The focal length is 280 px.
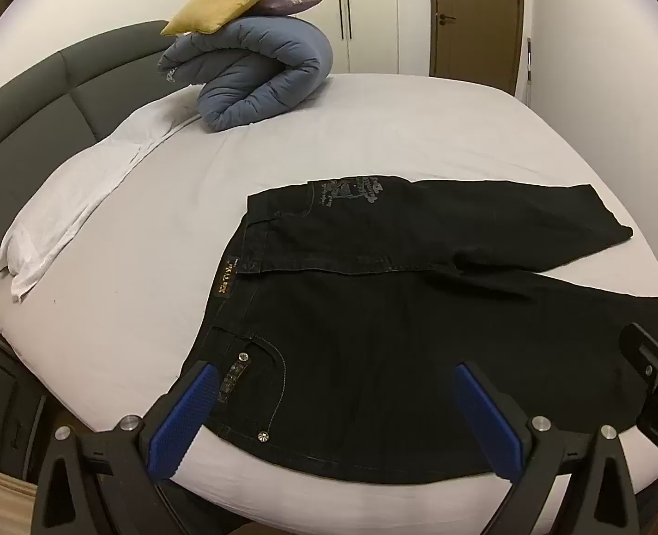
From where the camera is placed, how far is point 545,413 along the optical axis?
204 mm

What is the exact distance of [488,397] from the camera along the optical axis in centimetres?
7.7

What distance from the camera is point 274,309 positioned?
1.075 feet

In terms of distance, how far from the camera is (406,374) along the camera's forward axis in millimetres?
267

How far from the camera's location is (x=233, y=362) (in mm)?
287

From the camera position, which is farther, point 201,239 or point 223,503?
point 201,239

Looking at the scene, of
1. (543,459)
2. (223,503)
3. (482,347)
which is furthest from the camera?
(482,347)

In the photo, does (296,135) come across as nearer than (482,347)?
No

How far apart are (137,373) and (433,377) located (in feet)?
1.192

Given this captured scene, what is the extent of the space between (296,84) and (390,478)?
39.40 inches

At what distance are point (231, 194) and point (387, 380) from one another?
0.459m

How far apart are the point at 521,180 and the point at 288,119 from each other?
69.9 centimetres

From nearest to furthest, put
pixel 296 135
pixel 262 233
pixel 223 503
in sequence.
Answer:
pixel 223 503, pixel 262 233, pixel 296 135

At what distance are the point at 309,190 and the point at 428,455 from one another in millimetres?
427

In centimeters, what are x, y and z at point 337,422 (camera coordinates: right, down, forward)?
(0.7, 14.8, 24.1)

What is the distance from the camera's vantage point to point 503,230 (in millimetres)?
370

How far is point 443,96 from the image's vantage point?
0.945 metres

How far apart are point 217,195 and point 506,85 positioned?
10.284 feet

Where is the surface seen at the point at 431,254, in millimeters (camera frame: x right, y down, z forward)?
(135, -18, 354)

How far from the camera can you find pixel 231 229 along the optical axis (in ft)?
1.518

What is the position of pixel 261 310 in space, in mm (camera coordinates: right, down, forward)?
(-81, 51, 328)

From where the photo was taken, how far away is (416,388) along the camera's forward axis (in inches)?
10.07

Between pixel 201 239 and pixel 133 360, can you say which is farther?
pixel 201 239
